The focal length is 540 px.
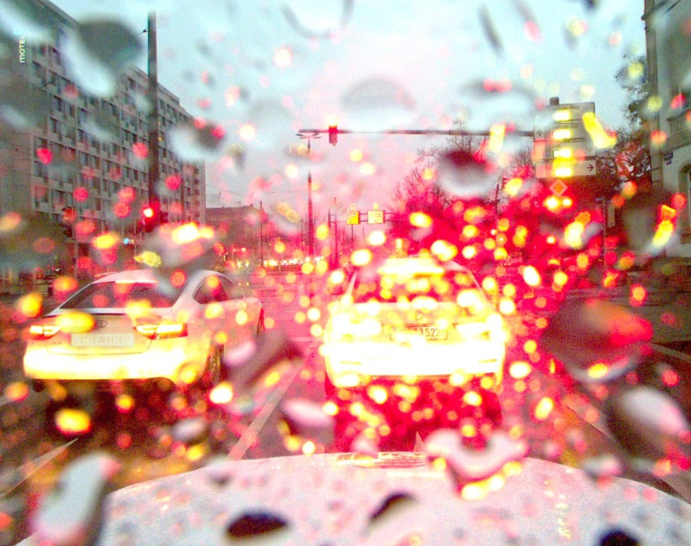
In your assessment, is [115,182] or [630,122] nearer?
[630,122]

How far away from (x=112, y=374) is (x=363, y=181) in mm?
64823

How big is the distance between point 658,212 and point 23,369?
1853 cm

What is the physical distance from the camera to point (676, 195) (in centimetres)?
1659

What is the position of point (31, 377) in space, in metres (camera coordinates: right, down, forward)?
(-3.05, 0.99, 5.46)

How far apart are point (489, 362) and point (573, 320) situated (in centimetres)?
700

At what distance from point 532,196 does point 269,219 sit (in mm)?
35392

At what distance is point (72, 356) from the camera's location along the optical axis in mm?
5351

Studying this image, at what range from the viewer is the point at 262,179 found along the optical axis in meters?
48.6

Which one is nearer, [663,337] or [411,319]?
[411,319]

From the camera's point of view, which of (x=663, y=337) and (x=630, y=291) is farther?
(x=630, y=291)

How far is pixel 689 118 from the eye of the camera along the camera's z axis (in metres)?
15.5

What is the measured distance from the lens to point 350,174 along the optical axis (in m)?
68.6

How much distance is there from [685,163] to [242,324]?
15203mm

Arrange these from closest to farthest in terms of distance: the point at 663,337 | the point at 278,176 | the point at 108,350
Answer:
the point at 108,350 → the point at 663,337 → the point at 278,176

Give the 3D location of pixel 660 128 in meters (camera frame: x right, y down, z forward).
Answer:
(10.54, -4.75, 17.18)

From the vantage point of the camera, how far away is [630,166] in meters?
15.1

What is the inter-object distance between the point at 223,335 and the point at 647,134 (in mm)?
13907

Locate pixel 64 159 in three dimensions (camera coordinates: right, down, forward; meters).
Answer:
(-34.24, -13.79, 67.10)

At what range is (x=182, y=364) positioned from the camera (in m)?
5.49

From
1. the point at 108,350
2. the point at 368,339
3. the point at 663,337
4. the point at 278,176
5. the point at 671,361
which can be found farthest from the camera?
the point at 278,176

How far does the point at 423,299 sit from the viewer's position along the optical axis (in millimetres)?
4998

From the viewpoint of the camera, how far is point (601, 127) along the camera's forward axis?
15254 mm
